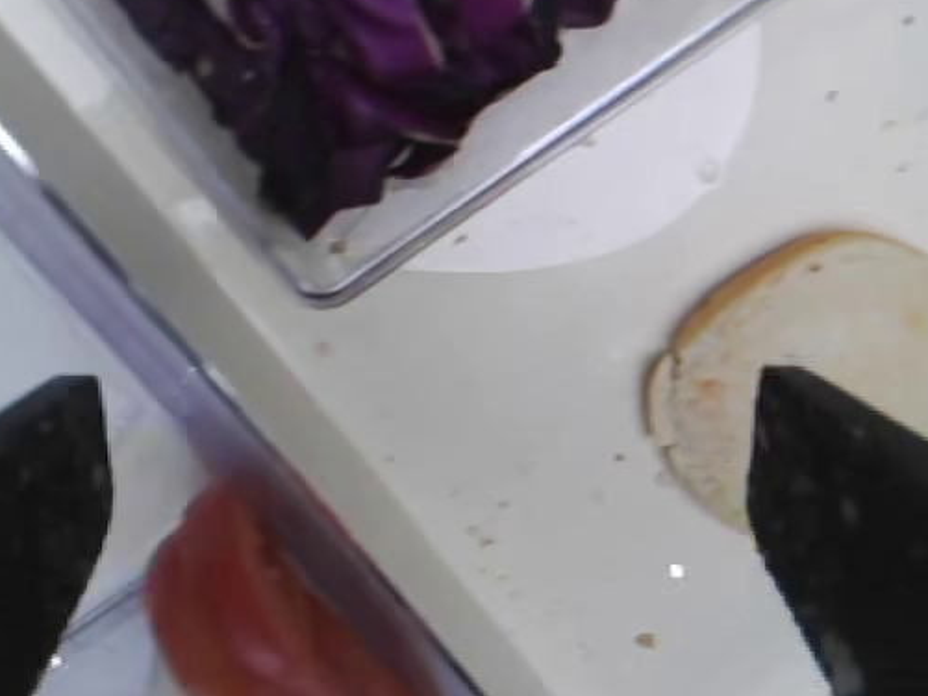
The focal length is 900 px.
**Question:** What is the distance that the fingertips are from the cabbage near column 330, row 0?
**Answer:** ~9.5 cm.

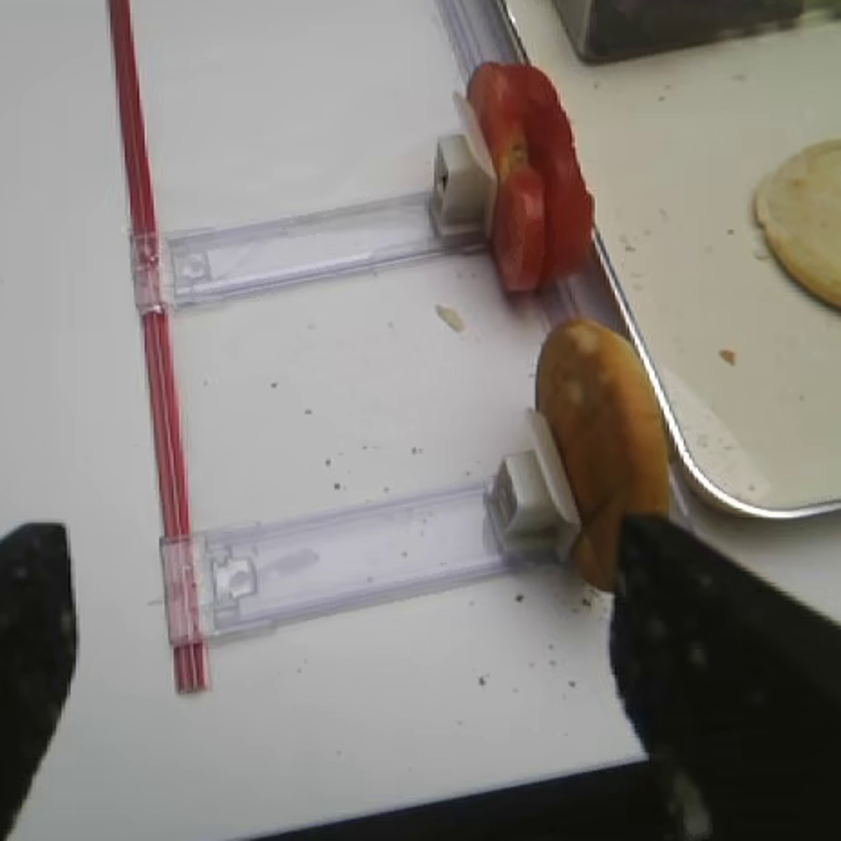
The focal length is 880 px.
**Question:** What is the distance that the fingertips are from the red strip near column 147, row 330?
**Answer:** ~26.9 cm.

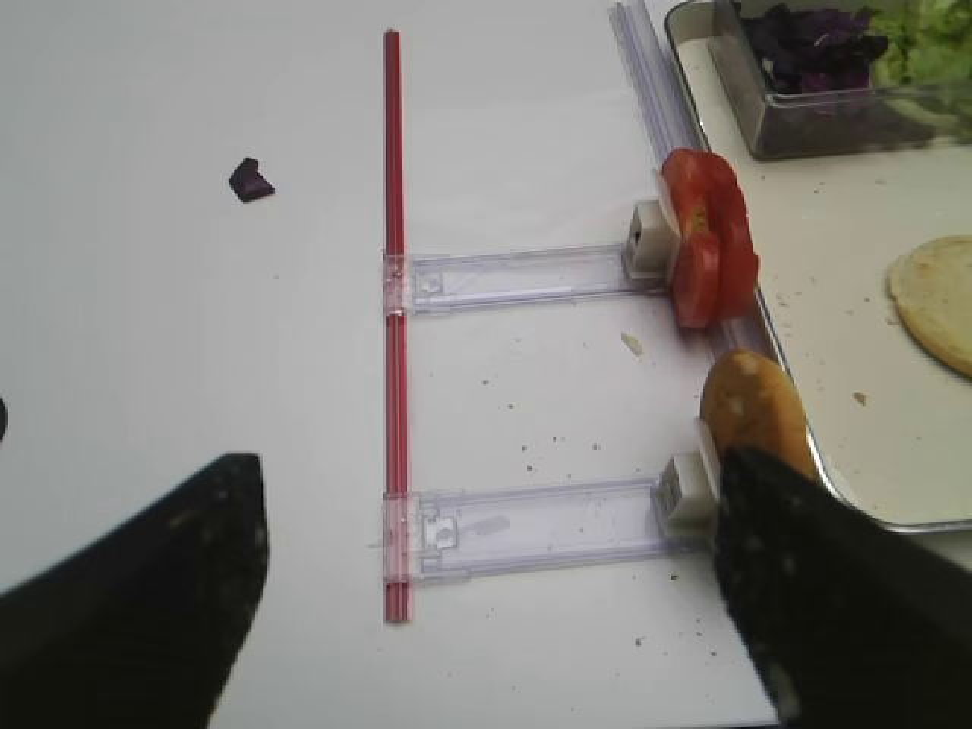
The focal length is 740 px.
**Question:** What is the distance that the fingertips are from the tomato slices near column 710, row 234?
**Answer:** ~26.1 cm.

